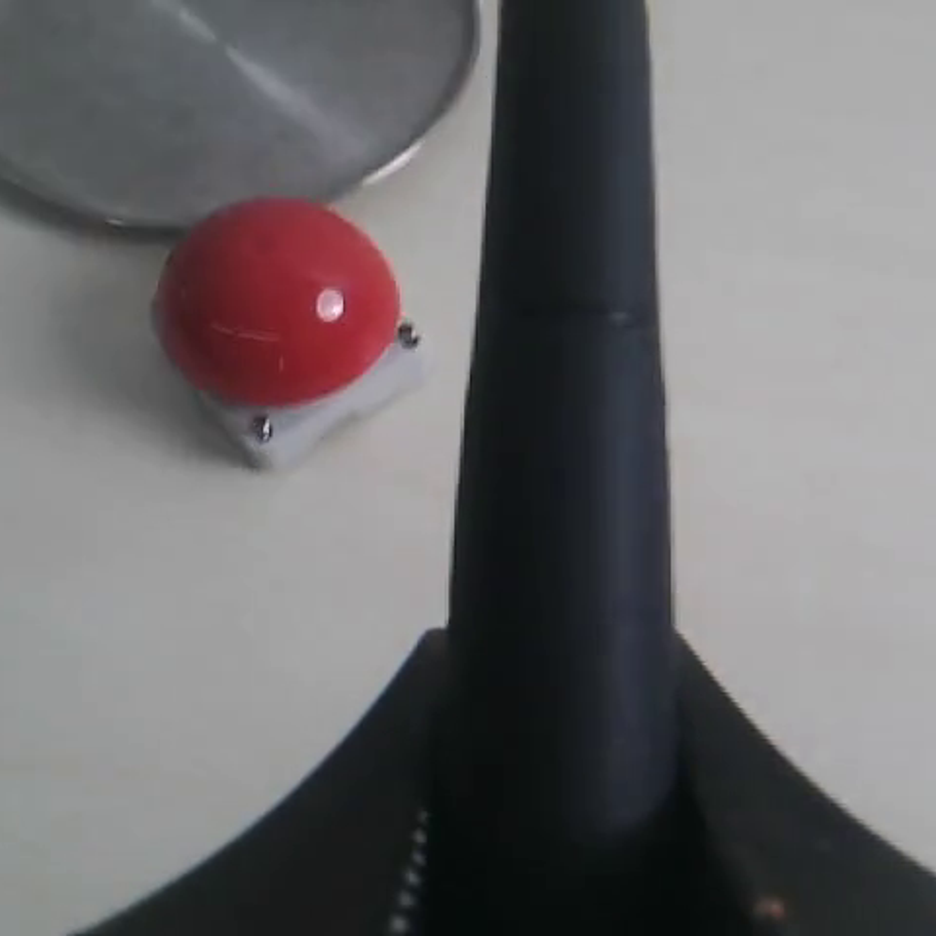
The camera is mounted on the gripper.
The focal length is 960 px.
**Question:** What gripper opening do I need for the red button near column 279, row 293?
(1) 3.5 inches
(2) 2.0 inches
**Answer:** 1

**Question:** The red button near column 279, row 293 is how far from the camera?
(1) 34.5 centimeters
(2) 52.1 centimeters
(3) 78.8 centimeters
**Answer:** 1

